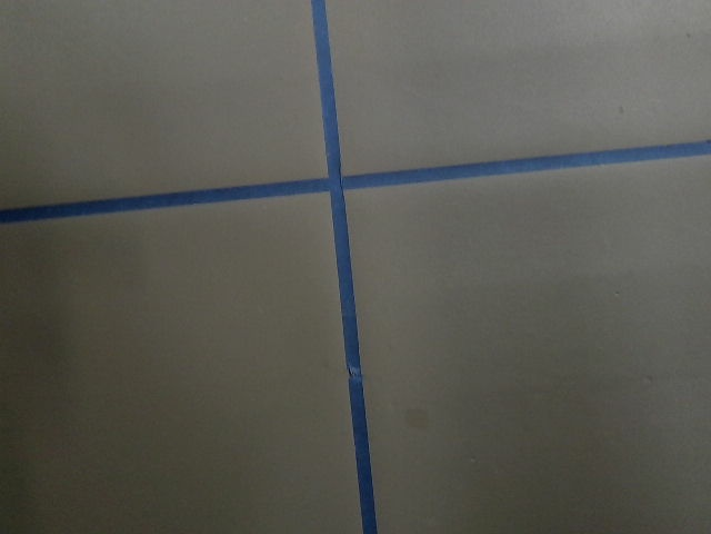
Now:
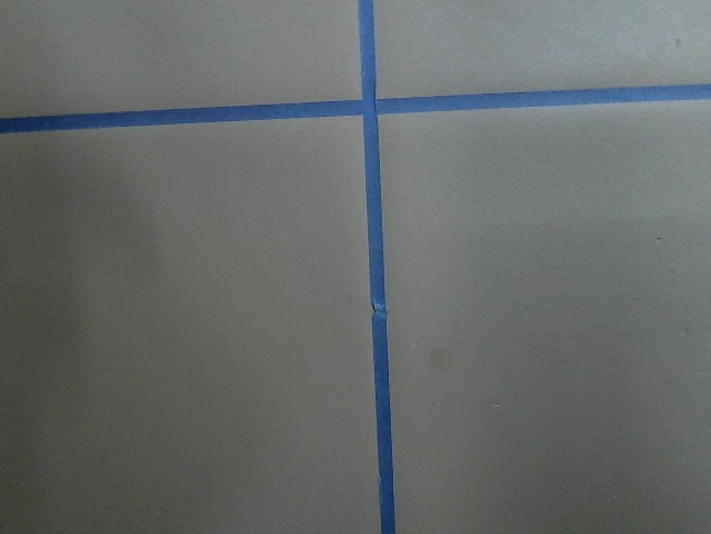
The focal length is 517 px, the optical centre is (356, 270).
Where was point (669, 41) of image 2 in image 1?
[612, 109]
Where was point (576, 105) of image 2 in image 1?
[529, 172]
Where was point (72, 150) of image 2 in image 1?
[58, 238]
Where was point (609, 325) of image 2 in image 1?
[575, 378]
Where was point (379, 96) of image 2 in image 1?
[344, 173]
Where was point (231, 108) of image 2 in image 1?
[206, 191]
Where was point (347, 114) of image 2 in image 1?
[315, 191]
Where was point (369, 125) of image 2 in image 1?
[336, 200]
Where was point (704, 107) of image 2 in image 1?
[650, 167]
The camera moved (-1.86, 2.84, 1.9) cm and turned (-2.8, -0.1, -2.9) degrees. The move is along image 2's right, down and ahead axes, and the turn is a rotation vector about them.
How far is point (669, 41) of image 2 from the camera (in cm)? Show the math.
Match in image 1: (612, 109)
Lens distortion: small
Without the rotation = (612, 109) rotated by (2.8, 0.1, 2.9) degrees = (626, 94)
Shift in y = 94 - 41 = 53 px
Pixels from centre = 94 - 270 = -176 px
Depth = (focal length · move down - pixels from centre · move ahead) / shift = (517 · 2.84 - (-176) · 1.9) / 53 = (1468.28 - (-334.4)) / 53 = 1802.68 / 53 = 34.0 cm
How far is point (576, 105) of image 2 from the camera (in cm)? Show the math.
Match in image 1: (529, 172)
Lens distortion: small
Without the rotation = (529, 172) rotated by (2.8, 0.1, 2.9) degrees = (537, 155)
Shift in y = 155 - 105 = 50 px
Pixels from centre = 155 - 270 = -115 px
Depth = (focal length · move down - pixels from centre · move ahead) / shift = (517 · 2.84 - (-115) · 1.9) / 50 = (1468.28 - (-218.5)) / 50 = 1686.78 / 50 = 33.7 cm
